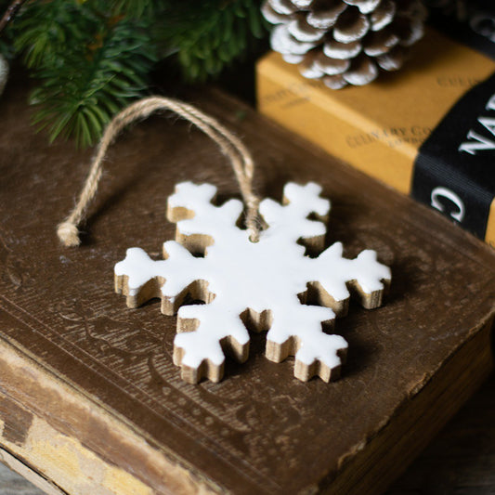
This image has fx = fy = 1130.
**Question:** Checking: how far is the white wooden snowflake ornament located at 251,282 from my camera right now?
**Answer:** 405 mm

